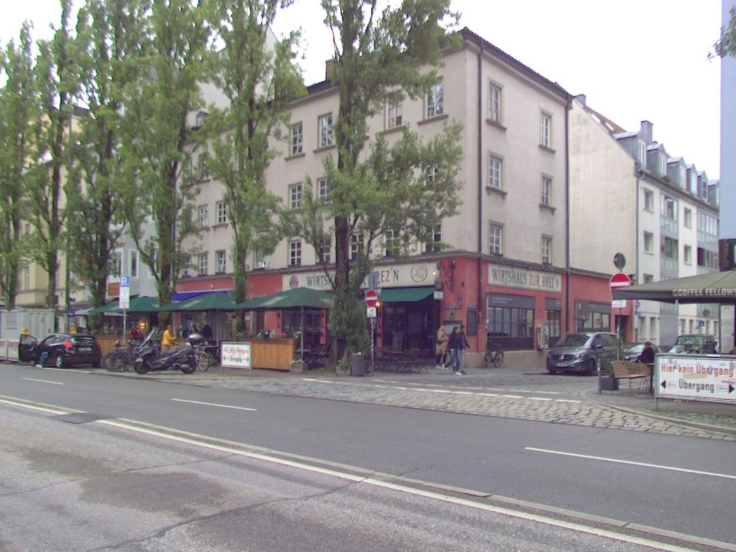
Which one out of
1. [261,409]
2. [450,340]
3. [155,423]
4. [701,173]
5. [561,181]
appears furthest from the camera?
[701,173]

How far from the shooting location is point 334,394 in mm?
15523

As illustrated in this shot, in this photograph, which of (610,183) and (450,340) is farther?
(610,183)

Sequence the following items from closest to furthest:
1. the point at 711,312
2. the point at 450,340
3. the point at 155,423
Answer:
the point at 155,423 → the point at 450,340 → the point at 711,312

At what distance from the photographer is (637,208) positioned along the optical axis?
40.5 metres

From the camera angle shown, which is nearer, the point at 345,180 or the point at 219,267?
the point at 345,180

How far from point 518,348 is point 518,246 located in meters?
4.61

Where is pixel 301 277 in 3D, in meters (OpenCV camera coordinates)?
(-3.48, 0.09, 33.65)

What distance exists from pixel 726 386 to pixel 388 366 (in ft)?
57.9

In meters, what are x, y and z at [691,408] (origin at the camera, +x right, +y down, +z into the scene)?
(6.19, 2.46, 11.80)

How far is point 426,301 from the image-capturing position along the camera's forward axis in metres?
27.7

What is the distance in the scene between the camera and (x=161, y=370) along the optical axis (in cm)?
2174

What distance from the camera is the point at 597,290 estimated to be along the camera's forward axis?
118 ft

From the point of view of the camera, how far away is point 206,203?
4033cm

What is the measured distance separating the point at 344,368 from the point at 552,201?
54.0ft

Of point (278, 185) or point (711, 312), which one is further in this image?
point (711, 312)

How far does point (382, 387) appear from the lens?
17126mm

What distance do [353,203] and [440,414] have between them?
967 centimetres

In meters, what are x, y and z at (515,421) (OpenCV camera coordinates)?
(2.58, 2.45, 10.86)

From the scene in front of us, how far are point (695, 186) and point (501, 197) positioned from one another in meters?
30.4

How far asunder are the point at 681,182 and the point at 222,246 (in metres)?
34.5

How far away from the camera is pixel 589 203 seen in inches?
1660

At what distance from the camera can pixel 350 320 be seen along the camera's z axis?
22.6 metres
